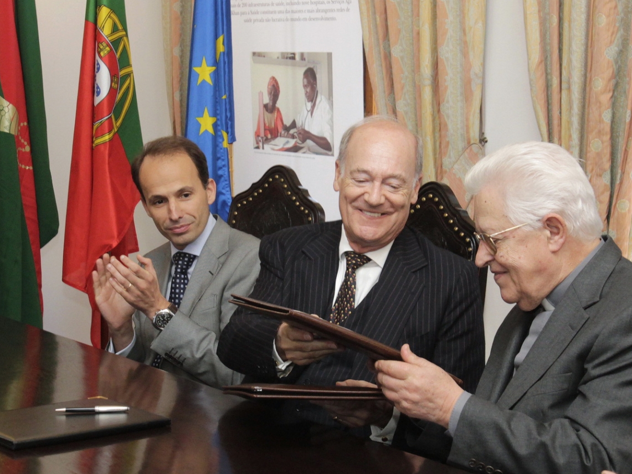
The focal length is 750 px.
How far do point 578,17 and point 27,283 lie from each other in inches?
120

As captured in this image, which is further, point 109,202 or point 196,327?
point 109,202

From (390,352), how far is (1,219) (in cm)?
300

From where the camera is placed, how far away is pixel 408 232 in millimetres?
2517

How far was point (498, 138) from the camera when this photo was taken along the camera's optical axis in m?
3.76

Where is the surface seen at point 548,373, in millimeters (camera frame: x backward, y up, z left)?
(-1659, -301, -511)

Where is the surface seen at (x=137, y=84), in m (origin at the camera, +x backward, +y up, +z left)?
(-5.30, 1.07, 1.25)

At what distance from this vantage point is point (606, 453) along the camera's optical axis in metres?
1.48

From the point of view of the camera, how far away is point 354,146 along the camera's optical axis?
2.46 m

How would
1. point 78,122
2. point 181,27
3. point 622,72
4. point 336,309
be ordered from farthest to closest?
1. point 181,27
2. point 78,122
3. point 622,72
4. point 336,309

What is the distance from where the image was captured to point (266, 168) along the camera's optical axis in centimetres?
491

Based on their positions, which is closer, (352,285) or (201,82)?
(352,285)

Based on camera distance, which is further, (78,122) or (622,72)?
(78,122)

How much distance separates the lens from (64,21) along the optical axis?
491cm

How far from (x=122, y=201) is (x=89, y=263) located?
383 millimetres

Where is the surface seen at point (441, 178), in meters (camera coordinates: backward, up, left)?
(-3.82, 0.30, -0.64)

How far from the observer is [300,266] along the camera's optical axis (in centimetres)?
247

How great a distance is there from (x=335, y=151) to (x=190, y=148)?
5.60ft

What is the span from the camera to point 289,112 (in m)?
4.76

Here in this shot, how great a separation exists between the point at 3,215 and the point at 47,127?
111cm

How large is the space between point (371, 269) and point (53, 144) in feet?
10.6

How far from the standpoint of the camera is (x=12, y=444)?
152 centimetres

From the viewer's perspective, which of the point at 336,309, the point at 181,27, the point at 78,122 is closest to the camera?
the point at 336,309
